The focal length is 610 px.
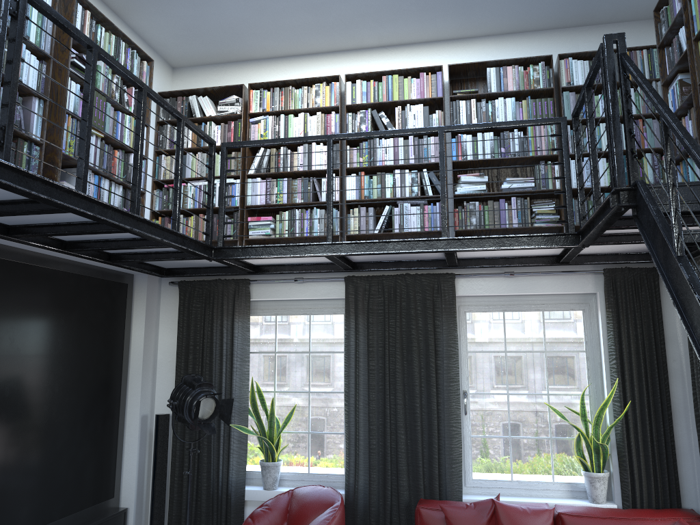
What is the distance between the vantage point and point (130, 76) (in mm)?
3535

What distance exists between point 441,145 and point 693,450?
296cm

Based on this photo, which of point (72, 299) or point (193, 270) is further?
point (193, 270)

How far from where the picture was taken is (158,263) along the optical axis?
529cm

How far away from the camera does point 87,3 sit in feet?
13.9

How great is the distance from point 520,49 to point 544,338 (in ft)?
8.28

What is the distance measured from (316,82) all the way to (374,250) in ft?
6.36

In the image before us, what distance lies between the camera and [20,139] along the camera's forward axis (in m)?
3.56

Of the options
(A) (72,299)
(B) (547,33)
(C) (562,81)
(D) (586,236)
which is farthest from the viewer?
(B) (547,33)

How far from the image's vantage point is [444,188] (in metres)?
4.32

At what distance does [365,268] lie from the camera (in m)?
5.23

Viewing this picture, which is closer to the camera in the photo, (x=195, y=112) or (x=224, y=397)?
(x=224, y=397)

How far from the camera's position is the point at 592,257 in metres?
4.88

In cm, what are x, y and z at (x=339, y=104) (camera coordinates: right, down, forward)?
(-9, -117, 530)

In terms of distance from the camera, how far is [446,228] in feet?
14.0

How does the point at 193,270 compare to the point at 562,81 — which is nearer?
the point at 562,81

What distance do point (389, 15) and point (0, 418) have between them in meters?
4.15

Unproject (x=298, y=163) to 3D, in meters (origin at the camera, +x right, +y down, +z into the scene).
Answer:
(-0.45, -0.66, 5.31)

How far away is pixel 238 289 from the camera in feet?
17.7

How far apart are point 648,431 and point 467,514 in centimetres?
150

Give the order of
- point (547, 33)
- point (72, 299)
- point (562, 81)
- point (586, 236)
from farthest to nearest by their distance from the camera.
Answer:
point (547, 33), point (562, 81), point (72, 299), point (586, 236)

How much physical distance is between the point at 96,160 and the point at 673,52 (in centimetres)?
404

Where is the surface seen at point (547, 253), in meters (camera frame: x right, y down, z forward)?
(1.57, 0.12, 4.82)
